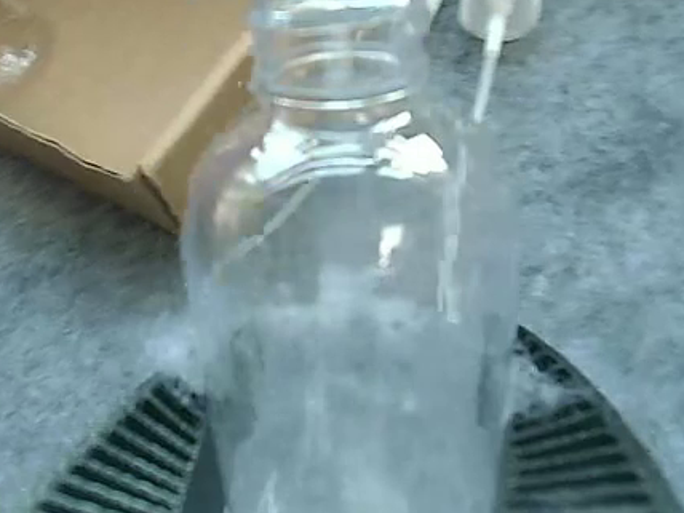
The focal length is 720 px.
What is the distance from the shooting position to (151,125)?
23.1 cm

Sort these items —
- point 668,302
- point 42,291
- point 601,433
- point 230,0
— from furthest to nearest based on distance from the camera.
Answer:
point 230,0
point 42,291
point 668,302
point 601,433

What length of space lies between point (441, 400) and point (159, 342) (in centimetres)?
12.0

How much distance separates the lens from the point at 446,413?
0.321 ft

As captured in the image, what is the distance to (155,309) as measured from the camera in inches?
7.99

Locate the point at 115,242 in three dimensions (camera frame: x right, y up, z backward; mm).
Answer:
(-69, 4, -215)

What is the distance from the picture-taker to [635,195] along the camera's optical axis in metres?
0.19

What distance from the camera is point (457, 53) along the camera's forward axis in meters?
0.22

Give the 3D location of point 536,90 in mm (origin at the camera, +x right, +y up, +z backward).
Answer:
(56, 48, -214)

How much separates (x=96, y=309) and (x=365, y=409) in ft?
0.44

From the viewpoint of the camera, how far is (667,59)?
0.21 metres

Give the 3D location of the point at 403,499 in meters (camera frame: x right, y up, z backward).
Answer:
(0.008, -0.033, -0.100)

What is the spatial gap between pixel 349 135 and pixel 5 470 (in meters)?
0.15

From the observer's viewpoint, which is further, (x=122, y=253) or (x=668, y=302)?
(x=122, y=253)

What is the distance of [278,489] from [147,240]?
0.13 meters

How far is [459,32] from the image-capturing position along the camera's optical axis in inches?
8.96

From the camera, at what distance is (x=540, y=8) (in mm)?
226

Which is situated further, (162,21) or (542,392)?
(162,21)

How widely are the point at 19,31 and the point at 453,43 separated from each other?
158mm

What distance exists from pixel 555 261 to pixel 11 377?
0.15m

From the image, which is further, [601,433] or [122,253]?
[122,253]

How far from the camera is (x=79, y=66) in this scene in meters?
0.25

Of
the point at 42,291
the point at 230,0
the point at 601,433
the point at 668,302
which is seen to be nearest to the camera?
the point at 601,433
